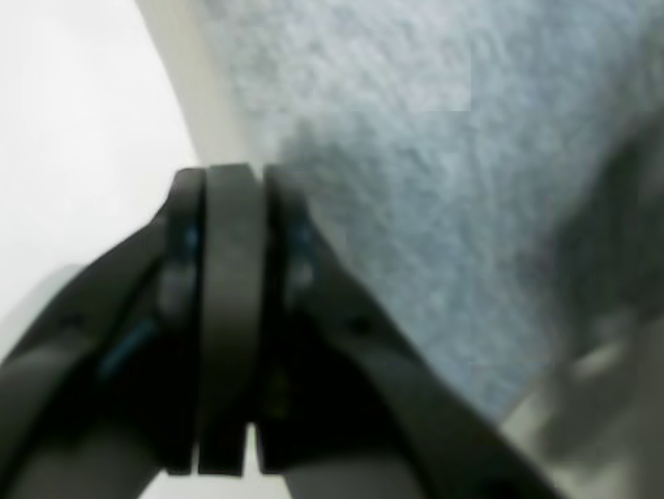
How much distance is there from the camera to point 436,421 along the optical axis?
7.3 cm

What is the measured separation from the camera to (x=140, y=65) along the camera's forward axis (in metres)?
0.191

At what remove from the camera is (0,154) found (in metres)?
0.174

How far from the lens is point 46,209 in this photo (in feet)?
0.585

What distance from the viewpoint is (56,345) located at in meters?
0.079

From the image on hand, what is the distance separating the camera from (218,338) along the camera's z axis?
0.314ft

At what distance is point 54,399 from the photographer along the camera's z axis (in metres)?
0.071
